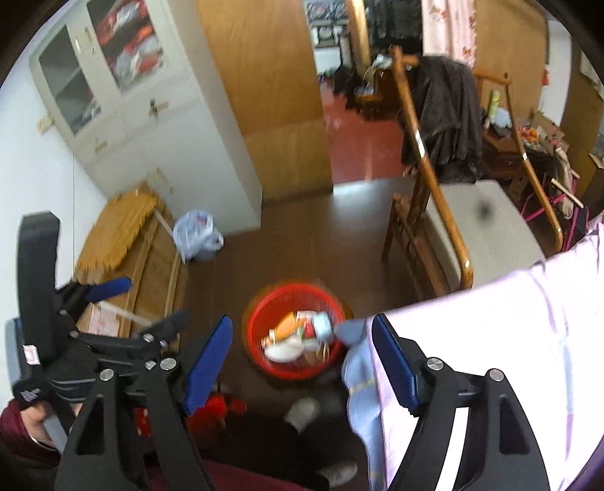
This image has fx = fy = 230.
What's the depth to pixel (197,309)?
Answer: approximately 119.1 cm
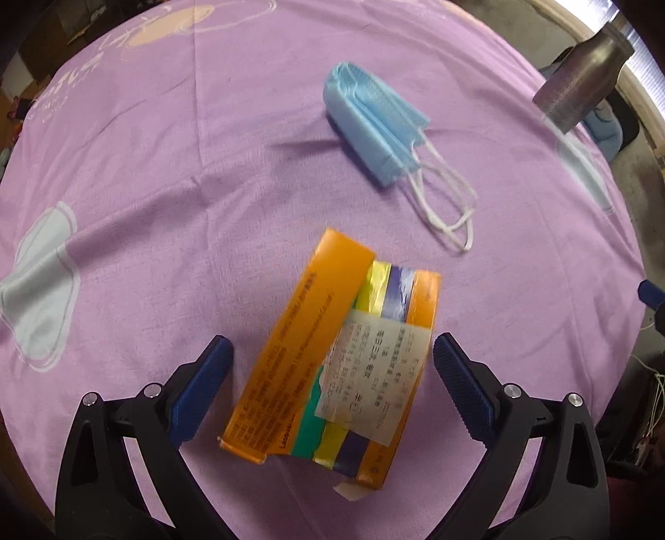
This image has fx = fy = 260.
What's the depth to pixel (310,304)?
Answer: approximately 8.8 cm
